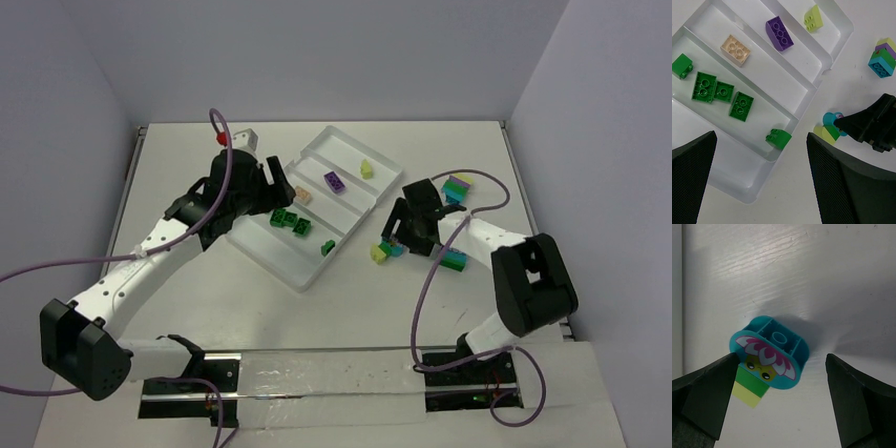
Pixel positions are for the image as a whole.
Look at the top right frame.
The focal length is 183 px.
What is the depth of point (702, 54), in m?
0.324
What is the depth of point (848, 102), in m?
0.470
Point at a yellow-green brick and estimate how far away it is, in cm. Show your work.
Position in the image: (812, 17)
Opposite edges: (809, 10), (816, 30)
Size in the image = sqrt((816 - 809)**2 + (30 - 10)**2) = 21 px
True size ~ 4.6 cm
Distance = focal length * true size / size in the image = 183 * 4.6 / 21 = 40.1 cm
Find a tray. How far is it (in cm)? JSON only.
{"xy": [736, 196], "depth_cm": 31.6}
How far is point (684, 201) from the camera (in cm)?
9.5
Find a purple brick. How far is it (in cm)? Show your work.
Position in the image: (779, 33)
Opposite edges: (770, 19), (786, 49)
Size in the image = sqrt((786 - 770)**2 + (49 - 19)**2) = 34 px
True size ~ 6.5 cm
Distance = focal length * true size / size in the image = 183 * 6.5 / 34 = 35.0 cm
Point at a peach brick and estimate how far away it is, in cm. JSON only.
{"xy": [736, 49], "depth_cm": 33.0}
